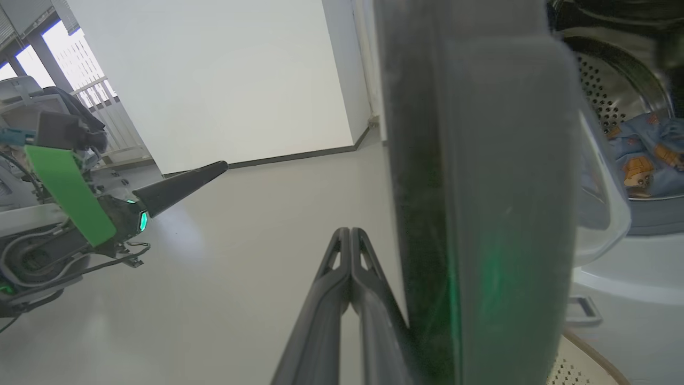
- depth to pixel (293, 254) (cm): 83.9
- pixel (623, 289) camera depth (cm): 29.7
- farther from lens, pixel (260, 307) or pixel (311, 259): pixel (311, 259)
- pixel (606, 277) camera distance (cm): 31.1
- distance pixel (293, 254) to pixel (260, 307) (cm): 20.0
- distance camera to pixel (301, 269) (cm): 76.9
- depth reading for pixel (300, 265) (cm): 78.3
